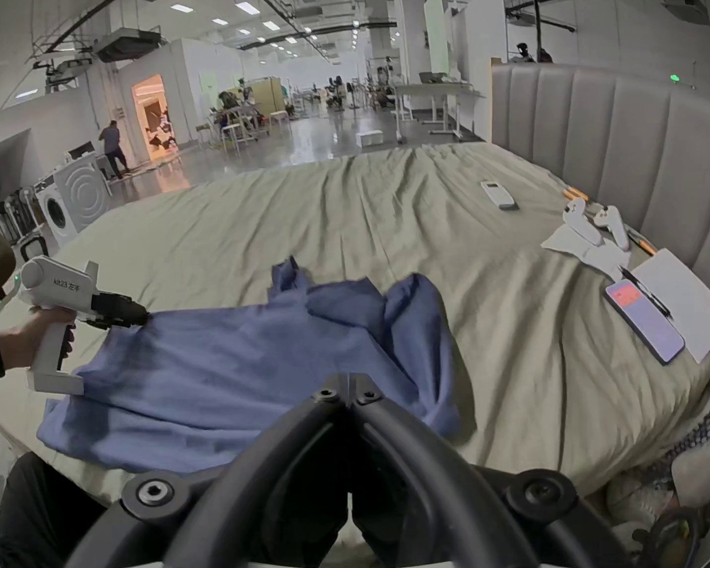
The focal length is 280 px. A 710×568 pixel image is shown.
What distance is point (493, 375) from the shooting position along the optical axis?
0.915ft

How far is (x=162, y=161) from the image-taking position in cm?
504.5

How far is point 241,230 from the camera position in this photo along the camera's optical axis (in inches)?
24.37

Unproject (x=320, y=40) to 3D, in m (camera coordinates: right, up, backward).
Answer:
(-0.877, 6.192, -5.351)

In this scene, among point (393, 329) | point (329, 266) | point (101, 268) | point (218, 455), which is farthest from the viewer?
point (101, 268)

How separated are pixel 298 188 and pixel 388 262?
466 millimetres

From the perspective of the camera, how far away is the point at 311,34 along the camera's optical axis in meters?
5.213

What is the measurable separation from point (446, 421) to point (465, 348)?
0.101 meters

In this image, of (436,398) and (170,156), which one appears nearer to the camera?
(436,398)

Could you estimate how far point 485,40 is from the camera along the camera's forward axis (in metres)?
1.964

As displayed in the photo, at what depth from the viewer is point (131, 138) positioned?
5208mm

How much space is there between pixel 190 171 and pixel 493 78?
4.509 metres

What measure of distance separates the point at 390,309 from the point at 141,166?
7772mm

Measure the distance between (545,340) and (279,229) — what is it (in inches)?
21.18

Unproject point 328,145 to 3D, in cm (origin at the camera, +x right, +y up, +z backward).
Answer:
(-37.2, 192.4, -358.9)

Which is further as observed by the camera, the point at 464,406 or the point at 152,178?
the point at 152,178

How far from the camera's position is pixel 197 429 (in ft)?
0.832

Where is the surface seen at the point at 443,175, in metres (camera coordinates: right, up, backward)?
(0.259, 0.310, -0.751)

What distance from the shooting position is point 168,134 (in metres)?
5.512

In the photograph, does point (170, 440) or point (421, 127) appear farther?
point (421, 127)

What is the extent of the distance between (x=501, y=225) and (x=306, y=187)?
54.6 cm

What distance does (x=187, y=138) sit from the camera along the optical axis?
565.0 cm

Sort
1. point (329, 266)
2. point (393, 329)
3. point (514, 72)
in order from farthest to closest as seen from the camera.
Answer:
point (514, 72)
point (329, 266)
point (393, 329)
